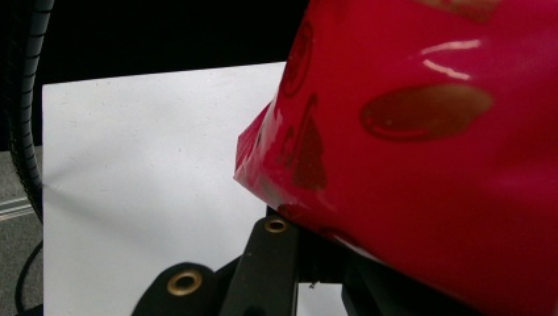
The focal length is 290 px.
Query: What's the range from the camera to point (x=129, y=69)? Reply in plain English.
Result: I'd say 0.486 m.
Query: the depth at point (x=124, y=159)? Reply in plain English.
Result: The depth is 0.251 m.
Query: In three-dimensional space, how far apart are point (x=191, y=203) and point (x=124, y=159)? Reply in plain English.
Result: Around 0.080 m.
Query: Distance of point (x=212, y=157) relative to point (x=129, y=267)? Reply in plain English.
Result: My estimate is 0.117 m.
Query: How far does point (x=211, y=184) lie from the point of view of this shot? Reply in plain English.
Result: 0.240 m from the camera.
